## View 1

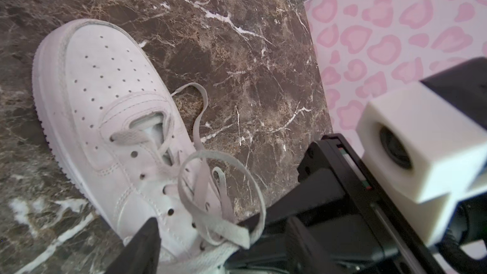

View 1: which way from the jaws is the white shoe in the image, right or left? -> left
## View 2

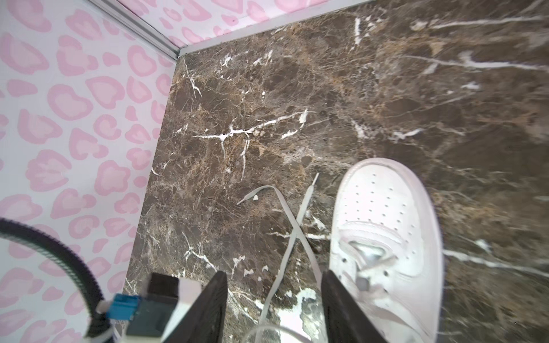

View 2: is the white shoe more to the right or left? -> right
